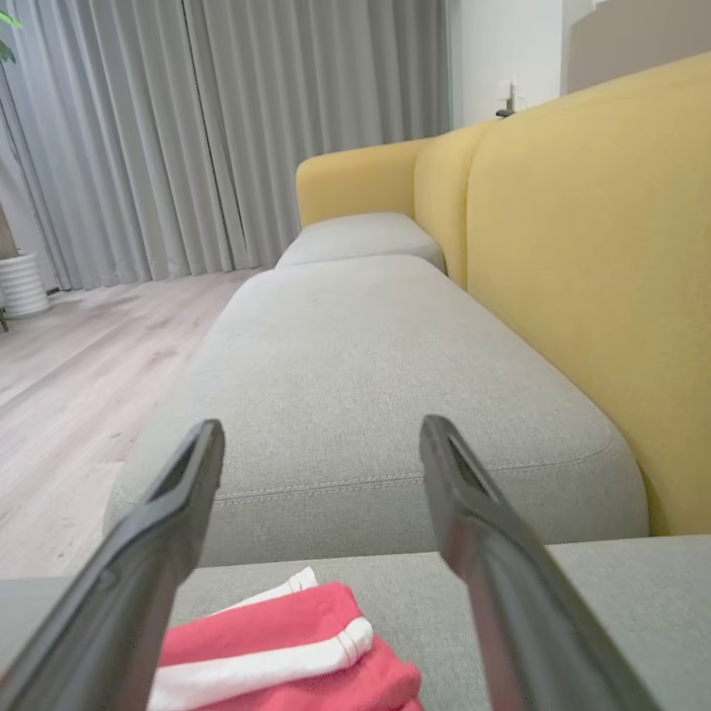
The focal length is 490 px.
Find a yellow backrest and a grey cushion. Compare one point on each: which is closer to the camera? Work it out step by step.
Yellow backrest: at (707, 200), depth ≈ 38.8 cm
Grey cushion: at (352, 347), depth ≈ 69.2 cm
Comparison: 38.8 < 69.2
Closer to the camera: yellow backrest
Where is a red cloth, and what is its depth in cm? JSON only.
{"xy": [299, 618], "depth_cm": 24.9}
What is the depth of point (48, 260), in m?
3.57
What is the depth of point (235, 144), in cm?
318.3
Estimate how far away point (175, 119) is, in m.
3.14
